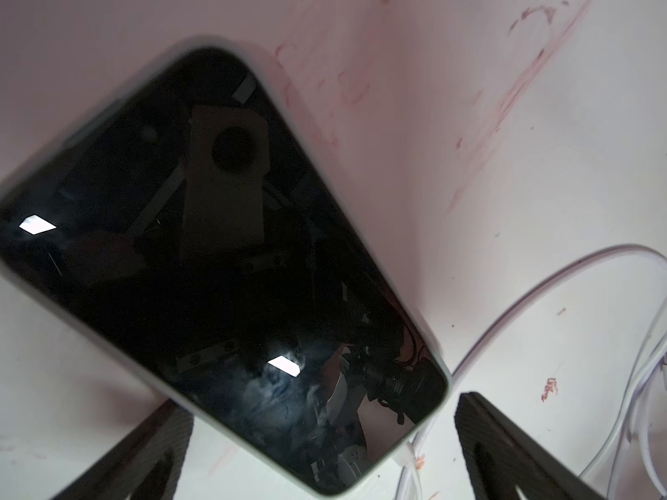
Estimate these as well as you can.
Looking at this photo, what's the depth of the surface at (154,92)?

6.1 centimeters

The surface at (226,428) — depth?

9.3 centimeters

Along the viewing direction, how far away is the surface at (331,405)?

10.5 centimeters

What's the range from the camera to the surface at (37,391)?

7.9 centimeters

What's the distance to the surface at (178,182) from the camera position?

6.8 centimeters

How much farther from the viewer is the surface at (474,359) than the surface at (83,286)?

7.2 centimeters

